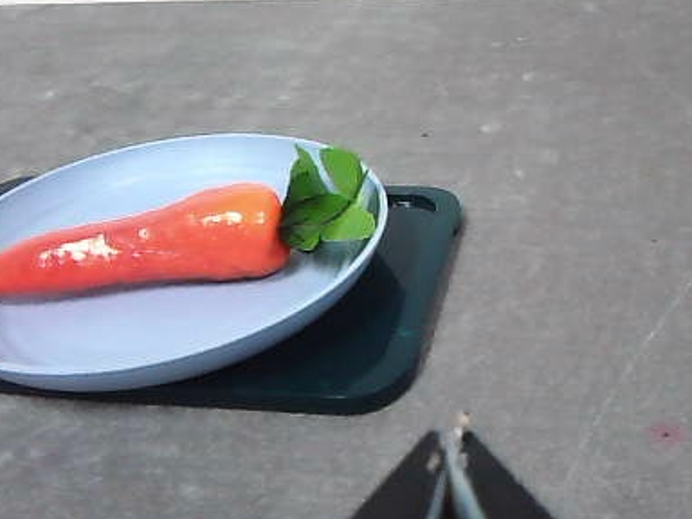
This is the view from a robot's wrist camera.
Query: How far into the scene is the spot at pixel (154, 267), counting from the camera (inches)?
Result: Estimated at 14.1 in.
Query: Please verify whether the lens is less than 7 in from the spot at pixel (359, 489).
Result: No.
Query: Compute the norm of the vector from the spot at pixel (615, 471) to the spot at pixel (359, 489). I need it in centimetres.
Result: Close to 8.6 cm.
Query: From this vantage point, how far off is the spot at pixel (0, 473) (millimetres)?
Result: Looks like 306 mm.
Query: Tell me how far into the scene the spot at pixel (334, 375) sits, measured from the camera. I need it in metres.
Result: Looks like 0.312 m.
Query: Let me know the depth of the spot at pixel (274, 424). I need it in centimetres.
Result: I'd say 30.5 cm.
